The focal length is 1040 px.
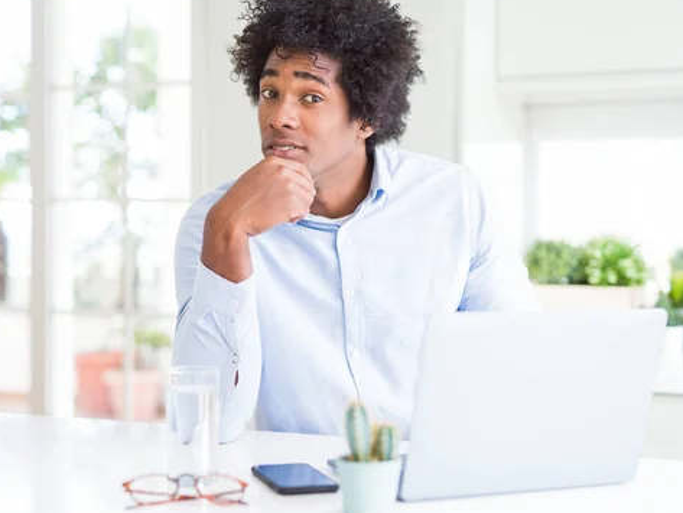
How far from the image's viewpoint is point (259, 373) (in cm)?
184

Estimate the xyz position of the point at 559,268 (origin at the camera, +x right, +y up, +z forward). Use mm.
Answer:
(681, -36, 3244)

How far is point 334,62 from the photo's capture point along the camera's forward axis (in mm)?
2145

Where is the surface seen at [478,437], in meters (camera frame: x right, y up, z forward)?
(0.17, -0.22, 1.29)

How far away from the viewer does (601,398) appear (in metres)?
1.35

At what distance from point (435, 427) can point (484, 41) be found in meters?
1.96

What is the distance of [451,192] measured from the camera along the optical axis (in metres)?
2.11

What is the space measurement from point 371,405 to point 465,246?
1.26ft

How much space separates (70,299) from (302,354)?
2155 mm

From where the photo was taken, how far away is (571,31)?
116 inches

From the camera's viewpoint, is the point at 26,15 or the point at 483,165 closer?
the point at 483,165

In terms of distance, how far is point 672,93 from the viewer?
332cm

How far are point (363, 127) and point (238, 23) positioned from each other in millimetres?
1231

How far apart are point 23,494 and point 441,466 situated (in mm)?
540

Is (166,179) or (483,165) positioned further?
(166,179)

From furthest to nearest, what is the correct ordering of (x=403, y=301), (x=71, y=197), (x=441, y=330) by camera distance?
(x=71, y=197), (x=403, y=301), (x=441, y=330)

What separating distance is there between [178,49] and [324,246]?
3098 mm

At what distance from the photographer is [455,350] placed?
126 cm

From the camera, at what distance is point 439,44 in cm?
297

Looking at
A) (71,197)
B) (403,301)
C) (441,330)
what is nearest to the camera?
(441,330)

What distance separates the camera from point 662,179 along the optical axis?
11.3 ft

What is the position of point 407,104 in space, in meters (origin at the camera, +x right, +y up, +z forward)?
(0.15, 0.35, 2.41)
